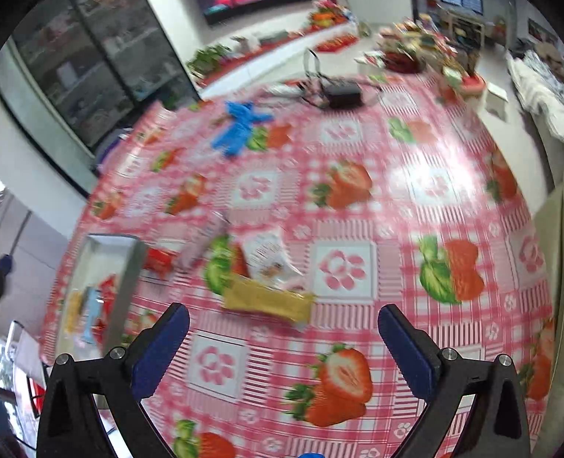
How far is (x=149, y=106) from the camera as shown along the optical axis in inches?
49.19

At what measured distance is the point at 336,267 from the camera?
229 millimetres

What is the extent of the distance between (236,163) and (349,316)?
0.287 metres

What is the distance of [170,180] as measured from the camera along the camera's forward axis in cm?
39.5

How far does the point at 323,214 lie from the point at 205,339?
200 mm

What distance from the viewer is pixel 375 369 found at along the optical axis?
0.167 meters

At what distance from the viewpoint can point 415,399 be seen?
0.454 feet

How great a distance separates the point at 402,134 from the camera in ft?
1.008

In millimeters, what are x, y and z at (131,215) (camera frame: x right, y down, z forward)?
(-297, -30, 380)

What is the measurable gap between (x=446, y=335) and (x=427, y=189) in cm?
17.8

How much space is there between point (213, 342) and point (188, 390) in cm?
7.1

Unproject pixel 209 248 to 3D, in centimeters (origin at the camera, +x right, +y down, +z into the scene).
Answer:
(-9.4, 2.5, 28.3)

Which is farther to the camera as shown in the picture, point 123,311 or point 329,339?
point 123,311

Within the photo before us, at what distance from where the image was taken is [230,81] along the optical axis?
163.0 cm

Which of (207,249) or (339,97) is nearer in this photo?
(207,249)

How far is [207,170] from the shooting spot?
0.373m

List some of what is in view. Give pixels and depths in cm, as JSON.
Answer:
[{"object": "blue glove", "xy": [239, 129], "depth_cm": 39.1}, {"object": "white packet", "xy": [267, 256], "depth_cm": 23.6}, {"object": "yellow packet", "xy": [269, 301], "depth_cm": 21.0}, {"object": "pink checked tablecloth", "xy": [354, 223], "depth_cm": 25.1}]
